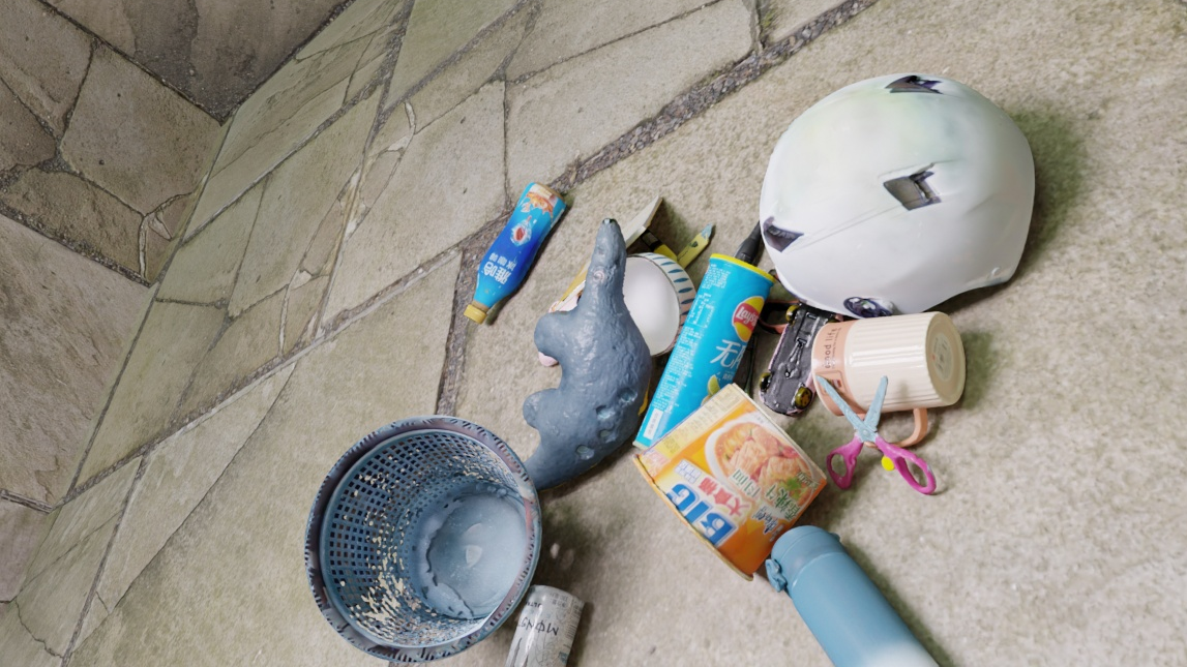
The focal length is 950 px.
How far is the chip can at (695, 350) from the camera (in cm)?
96.0
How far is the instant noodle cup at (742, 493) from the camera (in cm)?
83.3
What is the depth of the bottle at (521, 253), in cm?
137.1
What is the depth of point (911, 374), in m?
0.774
